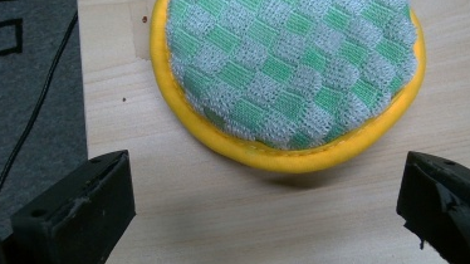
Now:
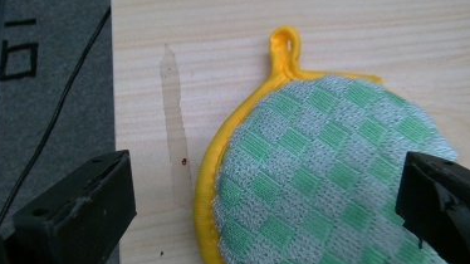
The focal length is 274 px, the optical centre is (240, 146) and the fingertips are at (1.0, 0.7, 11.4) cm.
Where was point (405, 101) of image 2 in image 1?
out of view
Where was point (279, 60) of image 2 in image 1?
out of view
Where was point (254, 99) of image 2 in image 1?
out of view
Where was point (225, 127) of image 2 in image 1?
out of view
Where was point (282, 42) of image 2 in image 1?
out of view
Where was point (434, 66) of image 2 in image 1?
out of view
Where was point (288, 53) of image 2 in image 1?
out of view
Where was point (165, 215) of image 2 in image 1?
[126, 67]
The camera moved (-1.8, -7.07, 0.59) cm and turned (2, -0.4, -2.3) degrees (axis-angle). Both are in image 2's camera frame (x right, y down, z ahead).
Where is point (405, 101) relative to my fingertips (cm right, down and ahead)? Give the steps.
Same point in image 1: out of view, so can't triangulate
Depth ≈ 11.9 cm
Right of the camera = (x - centre x) · depth / focal length = (405 - 240) · 11.9 / 274 = 7.2 cm
Down from the camera = (y - centre y) · depth / focal length = (101 - 146) · 11.9 / 274 = -2.0 cm
Offset = (right, down, depth) - fingertips = (7.2, -2.0, 11.9) - (1.0, 0.7, 11.4) = (6.2, -2.7, 0.5) cm
Between the fingers? no
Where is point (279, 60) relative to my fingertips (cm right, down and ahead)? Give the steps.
Same point in image 1: out of view, so can't triangulate
Depth ≈ 14.3 cm
Right of the camera = (x - centre x) · depth / focal length = (279 - 240) · 14.3 / 274 = 2.0 cm
Down from the camera = (y - centre y) · depth / focal length = (60 - 146) · 14.3 / 274 = -4.5 cm
Offset = (right, down, depth) - fingertips = (2.0, -4.5, 14.3) - (1.0, 0.7, 11.4) = (1.0, -5.2, 2.9) cm
Between the fingers? no
